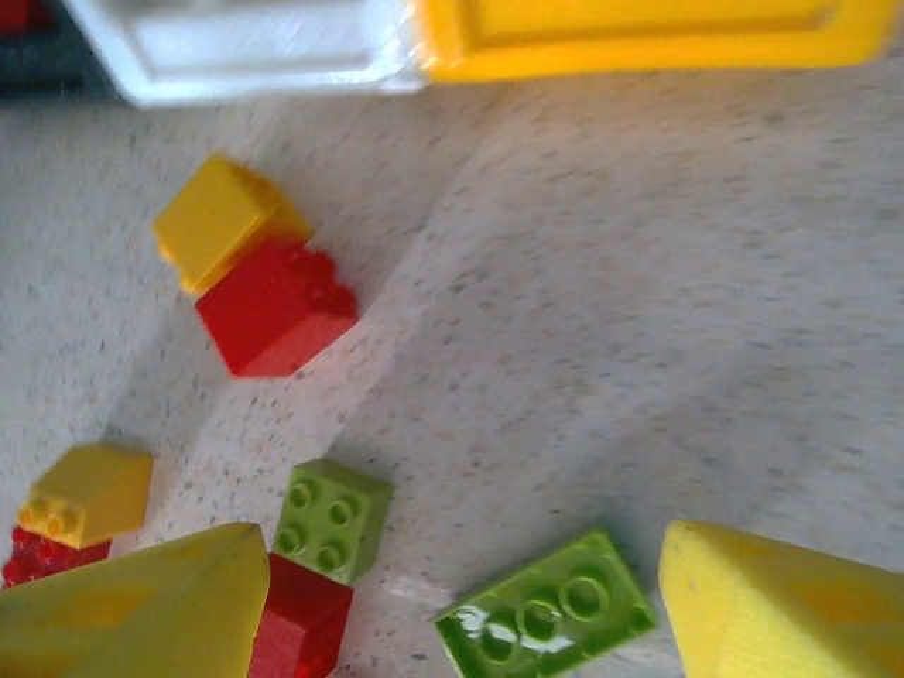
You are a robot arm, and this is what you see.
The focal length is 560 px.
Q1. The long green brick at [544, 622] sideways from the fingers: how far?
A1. 0.026 m right

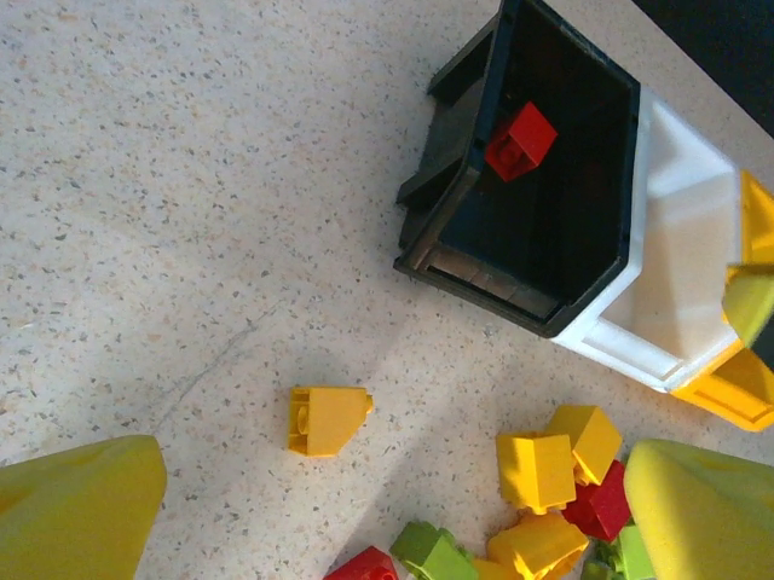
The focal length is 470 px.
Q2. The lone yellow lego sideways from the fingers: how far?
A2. 0.031 m left

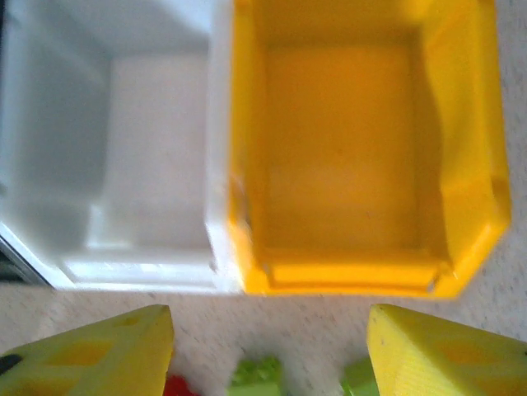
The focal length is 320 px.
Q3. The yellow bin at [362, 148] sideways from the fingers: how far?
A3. 0.064 m right

